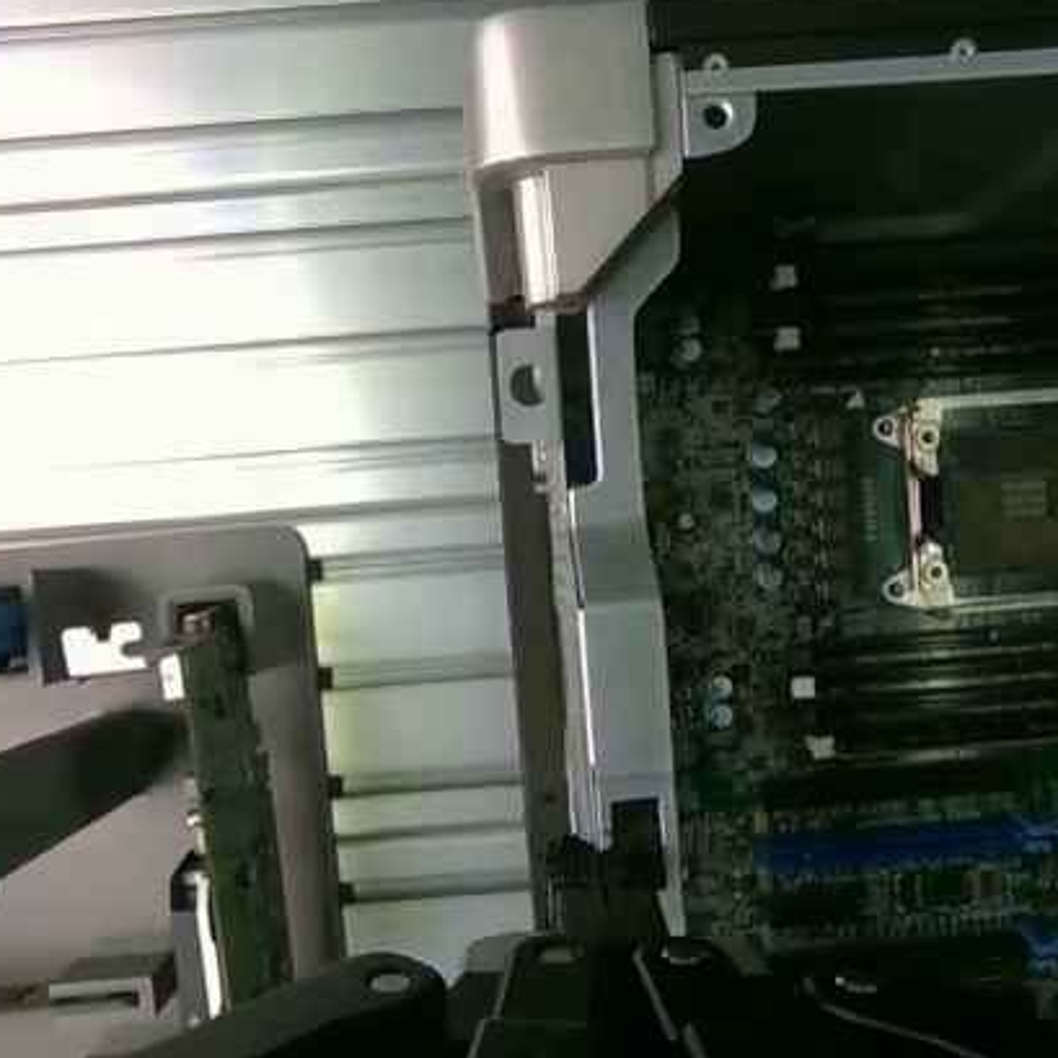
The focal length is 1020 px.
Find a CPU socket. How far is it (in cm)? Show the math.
Position in the image: (1020, 474)
Edge pixels: (1008, 391), (1019, 603)
Size in the image = sqrt((1019 - 1008)^2 + (603 - 391)^2) = 212 px
True size: about 7.4 cm
Depth = focal length * true size / size in the image = 1020 * 7.4 / 212 = 35.6 cm
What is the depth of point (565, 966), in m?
0.107
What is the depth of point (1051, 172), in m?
0.295
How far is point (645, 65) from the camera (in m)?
0.199
